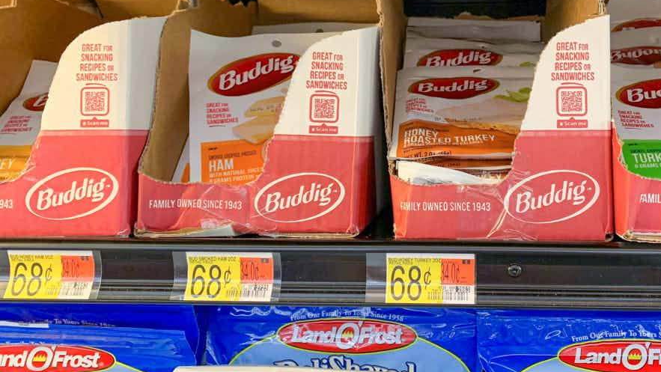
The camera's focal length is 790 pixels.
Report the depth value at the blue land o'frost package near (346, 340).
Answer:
59.4 centimetres
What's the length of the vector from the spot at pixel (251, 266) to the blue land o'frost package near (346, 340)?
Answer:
12.7 centimetres
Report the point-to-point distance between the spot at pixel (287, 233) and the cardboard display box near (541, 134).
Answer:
17.3 centimetres
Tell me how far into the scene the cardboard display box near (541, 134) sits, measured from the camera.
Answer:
48.2 centimetres
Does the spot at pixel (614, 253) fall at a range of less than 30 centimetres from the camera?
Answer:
no
